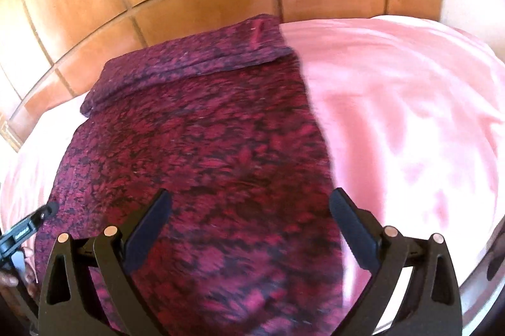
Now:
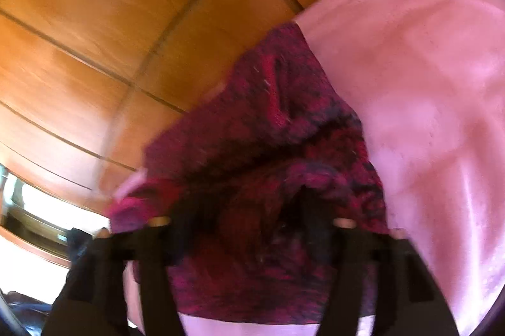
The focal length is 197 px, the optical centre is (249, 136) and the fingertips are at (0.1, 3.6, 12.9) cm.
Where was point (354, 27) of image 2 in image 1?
[316, 38]
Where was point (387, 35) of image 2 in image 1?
[336, 46]
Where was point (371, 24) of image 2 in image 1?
[328, 40]
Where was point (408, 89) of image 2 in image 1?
[339, 65]
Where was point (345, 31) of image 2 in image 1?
[308, 38]
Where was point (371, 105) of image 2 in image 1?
[311, 65]
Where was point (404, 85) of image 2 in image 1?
[337, 64]
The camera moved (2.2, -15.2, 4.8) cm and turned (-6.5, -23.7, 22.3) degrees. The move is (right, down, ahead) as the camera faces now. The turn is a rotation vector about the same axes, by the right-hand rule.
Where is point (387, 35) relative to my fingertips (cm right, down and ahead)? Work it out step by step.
Same point in image 1: (336, 46)
Lens distortion: too large to triangulate
Depth ≈ 16.9 cm
Right of the camera ≈ 16.7 cm
Down from the camera ≈ -12.1 cm
Offset = (right, down, depth) − fingertips = (16.7, -12.1, 16.9) − (0.1, 3.6, 12.9) = (16.6, -15.7, 4.0) cm
Is that point where the fingertips would close? no
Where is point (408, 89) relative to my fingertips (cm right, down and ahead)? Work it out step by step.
Same point in image 1: (339, 65)
Lens distortion: too large to triangulate
Depth ≈ 13.3 cm
Right of the camera ≈ 14.8 cm
Down from the camera ≈ -4.3 cm
Offset = (right, down, depth) − fingertips = (14.8, -4.3, 13.3) − (0.1, 3.6, 12.9) = (14.7, -7.9, 0.4) cm
Is that point where the fingertips would close? no
